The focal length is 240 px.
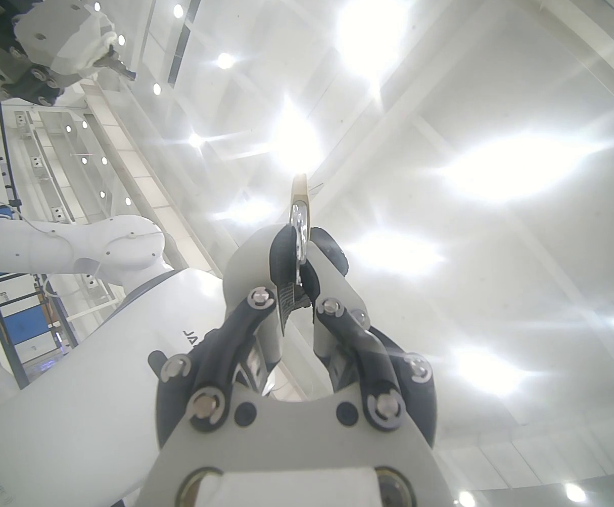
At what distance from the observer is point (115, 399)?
1.026ft

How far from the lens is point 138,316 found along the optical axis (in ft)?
1.159

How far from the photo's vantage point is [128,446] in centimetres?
30.3

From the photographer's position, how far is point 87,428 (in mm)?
293

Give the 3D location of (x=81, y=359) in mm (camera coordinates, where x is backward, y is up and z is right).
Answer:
(-324, -153, -325)

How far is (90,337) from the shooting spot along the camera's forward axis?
34.6 centimetres

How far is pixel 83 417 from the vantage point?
0.296 metres

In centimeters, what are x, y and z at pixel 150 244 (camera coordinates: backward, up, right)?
(-44.9, 1.6, -29.9)

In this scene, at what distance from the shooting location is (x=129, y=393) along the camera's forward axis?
319 millimetres

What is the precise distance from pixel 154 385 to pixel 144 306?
0.116 metres

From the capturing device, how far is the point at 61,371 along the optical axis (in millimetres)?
316

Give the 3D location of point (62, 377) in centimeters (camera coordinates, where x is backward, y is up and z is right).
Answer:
(-31.1, -17.6, -34.4)

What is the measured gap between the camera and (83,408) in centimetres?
30.0
